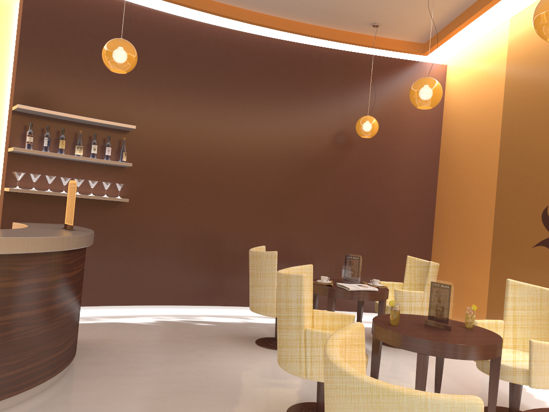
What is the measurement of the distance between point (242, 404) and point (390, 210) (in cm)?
417

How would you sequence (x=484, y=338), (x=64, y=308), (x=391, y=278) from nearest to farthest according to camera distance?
1. (x=484, y=338)
2. (x=64, y=308)
3. (x=391, y=278)

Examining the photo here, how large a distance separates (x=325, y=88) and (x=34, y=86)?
369cm

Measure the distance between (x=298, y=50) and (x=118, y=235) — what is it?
348cm

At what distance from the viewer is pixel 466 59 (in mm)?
6428

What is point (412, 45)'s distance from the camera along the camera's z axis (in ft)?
22.2

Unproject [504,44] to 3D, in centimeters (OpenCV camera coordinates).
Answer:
(269, -188, 555)

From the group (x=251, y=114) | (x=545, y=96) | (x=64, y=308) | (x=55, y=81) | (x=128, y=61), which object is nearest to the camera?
(x=64, y=308)

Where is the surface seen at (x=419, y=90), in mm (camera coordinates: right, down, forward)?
(1327, -1052, 4350)

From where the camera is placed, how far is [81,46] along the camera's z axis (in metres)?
5.50

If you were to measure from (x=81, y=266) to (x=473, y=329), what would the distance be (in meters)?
3.01

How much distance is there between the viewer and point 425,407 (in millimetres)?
1051

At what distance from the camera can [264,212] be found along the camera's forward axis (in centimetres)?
651

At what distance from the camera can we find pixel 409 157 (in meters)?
6.92

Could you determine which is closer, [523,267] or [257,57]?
[523,267]

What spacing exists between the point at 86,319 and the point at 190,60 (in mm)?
3423

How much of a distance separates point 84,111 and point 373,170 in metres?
3.91

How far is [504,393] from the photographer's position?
164 inches

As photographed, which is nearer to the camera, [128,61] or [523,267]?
[128,61]

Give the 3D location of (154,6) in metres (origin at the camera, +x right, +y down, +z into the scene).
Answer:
(-1.52, -2.53, 6.05)

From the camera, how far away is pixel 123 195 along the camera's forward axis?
19.0ft

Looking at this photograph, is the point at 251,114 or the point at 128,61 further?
the point at 251,114

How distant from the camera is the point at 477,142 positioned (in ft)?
19.5
